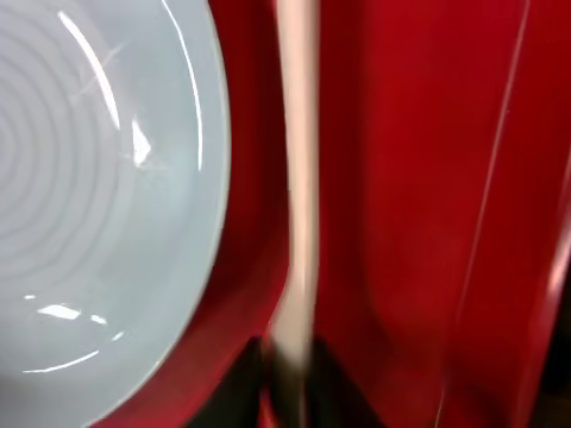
* **which nearer pixel <284, 36> vs pixel <94, 384>:** Pixel <284, 36>
* **d(pixel <375, 376>, pixel <130, 200>):** 0.090 metres
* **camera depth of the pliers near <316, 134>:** Not in the image
* **camera-to-pale blue plate near <52, 203> distance:** 0.124 metres
